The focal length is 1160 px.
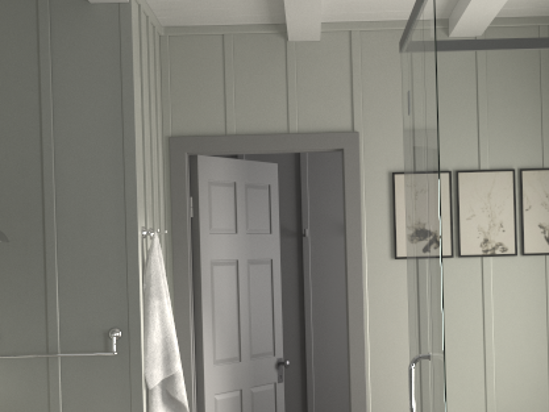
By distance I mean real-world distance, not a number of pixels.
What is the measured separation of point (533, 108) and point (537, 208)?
0.93ft

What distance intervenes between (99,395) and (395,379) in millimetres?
1722

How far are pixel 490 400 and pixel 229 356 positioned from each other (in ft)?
10.8

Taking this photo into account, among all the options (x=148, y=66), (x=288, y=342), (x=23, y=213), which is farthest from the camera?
(x=288, y=342)

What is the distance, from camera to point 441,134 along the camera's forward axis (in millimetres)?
3302

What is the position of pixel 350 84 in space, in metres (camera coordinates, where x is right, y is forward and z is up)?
(0.41, 6.21, 0.64)

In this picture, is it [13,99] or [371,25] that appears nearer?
[13,99]

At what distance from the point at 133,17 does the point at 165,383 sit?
166 cm

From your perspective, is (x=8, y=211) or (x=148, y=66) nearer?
(x=8, y=211)

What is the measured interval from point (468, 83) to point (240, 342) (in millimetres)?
3475

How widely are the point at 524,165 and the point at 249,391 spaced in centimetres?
358

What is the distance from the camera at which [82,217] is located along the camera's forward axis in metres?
5.20

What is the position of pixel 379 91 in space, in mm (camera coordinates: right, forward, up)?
(562, 6203, 607)

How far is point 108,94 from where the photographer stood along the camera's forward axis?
17.1 feet

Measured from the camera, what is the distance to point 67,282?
17.0ft

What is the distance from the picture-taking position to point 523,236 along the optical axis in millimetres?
3281

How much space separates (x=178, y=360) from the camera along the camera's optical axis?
5.29 meters

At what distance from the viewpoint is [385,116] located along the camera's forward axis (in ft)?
20.3

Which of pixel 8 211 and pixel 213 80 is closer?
pixel 8 211

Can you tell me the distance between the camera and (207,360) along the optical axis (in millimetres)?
6232

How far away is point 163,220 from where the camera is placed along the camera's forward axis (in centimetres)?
615

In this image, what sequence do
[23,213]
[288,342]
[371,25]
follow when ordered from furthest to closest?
[288,342] > [371,25] > [23,213]

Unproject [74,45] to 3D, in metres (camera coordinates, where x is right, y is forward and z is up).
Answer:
(-0.88, 5.23, 0.71)
